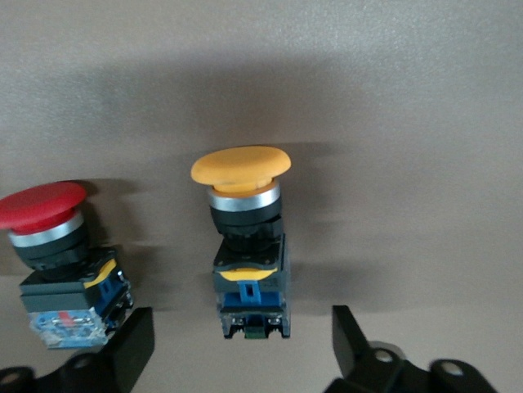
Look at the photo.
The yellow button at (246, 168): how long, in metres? Around 0.041 m long.
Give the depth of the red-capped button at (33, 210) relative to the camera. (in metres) Estimated at 0.133 m.
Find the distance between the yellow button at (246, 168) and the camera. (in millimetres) Close to 123 mm.
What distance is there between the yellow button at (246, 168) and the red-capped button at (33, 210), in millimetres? ~93 mm
